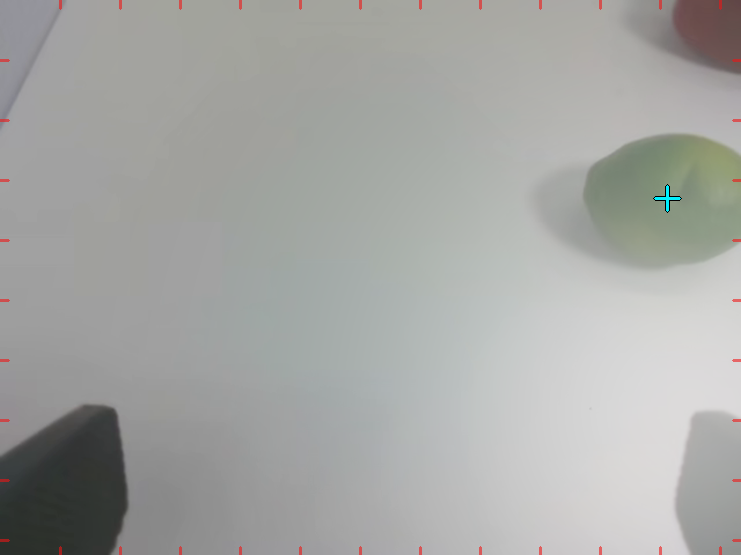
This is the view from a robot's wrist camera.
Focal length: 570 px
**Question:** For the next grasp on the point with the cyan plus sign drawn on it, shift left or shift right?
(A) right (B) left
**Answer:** A

